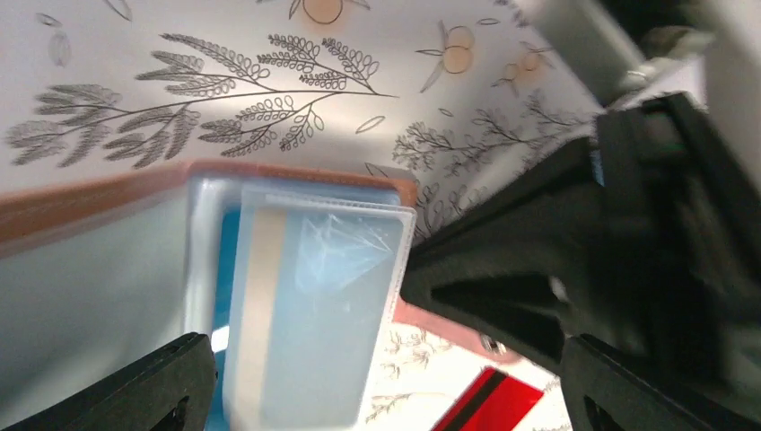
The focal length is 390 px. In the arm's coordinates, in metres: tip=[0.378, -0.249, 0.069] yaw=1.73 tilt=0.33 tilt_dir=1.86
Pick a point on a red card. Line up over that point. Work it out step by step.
Red card: pixel (498, 400)
Going straight down, the gripper lands at: (350, 274)
Gap right in the image ≈ 0.082 m
Gap up in the image ≈ -0.108 m
Image right, in the arm's axes = (cos(yaw), sin(yaw)) = (cos(1.73), sin(1.73)) = (-0.159, 0.987)
Image up, in the arm's axes = (-sin(yaw), cos(yaw)) = (-0.987, -0.159)
Move = gap right × image right + gap up × image up = 0.082 × (-0.159, 0.987) + (-0.108) × (-0.987, -0.159) = (0.094, 0.098) m
New position = tip + move = (0.378, -0.249) + (0.094, 0.098) = (0.472, -0.151) m
Length of the move = √(0.094² + 0.098²) = 0.136 m
Lined up before moving (within 0.02 m)? 0.136 ≥ 0.02, so no
